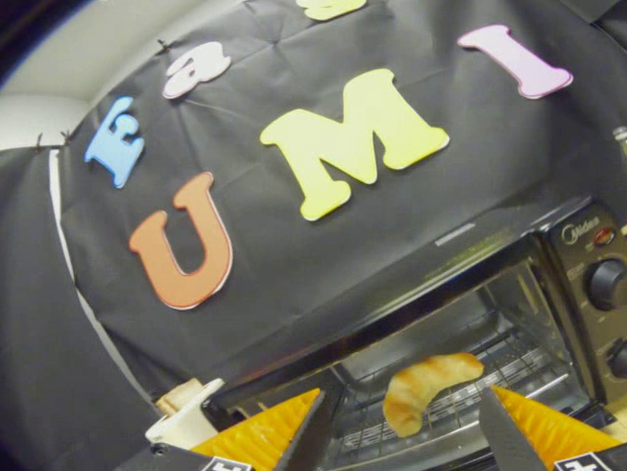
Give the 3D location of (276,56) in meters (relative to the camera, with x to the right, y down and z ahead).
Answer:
(-0.148, -0.568, 0.727)

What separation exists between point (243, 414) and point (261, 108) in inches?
28.91

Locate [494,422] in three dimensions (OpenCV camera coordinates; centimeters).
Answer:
(7.2, 9.0, 9.0)

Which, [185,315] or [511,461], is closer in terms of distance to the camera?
[511,461]

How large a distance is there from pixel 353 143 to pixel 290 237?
0.266 meters

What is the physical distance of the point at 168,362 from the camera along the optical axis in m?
0.724

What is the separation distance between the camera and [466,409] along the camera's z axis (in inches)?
9.19

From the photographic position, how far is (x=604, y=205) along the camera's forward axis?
12.3cm

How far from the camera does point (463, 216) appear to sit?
21.82 inches

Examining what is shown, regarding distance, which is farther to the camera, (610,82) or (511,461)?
(610,82)

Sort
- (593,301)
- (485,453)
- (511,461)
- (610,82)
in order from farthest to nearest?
(610,82), (485,453), (593,301), (511,461)

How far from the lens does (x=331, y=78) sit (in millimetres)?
675

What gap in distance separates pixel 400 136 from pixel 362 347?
55.6 centimetres

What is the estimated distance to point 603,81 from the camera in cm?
43.5

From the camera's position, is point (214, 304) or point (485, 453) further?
point (214, 304)

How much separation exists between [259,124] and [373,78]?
295 millimetres

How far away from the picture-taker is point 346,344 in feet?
0.601

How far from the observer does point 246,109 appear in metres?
0.730

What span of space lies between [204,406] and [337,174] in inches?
21.66

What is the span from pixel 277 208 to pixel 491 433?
630mm

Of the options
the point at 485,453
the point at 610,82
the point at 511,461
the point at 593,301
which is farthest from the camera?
the point at 610,82

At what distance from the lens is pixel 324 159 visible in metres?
0.660

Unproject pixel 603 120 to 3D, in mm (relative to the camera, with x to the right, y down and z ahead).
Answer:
(647, -363, 442)
